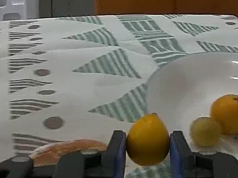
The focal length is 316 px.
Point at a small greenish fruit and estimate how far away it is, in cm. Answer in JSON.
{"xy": [206, 131], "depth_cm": 25.8}
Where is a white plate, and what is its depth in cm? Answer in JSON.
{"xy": [182, 78], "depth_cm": 32.3}
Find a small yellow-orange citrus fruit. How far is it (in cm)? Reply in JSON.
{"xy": [147, 140], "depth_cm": 14.4}
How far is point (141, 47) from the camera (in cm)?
42.3
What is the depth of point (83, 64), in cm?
37.7
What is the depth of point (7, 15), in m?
1.56
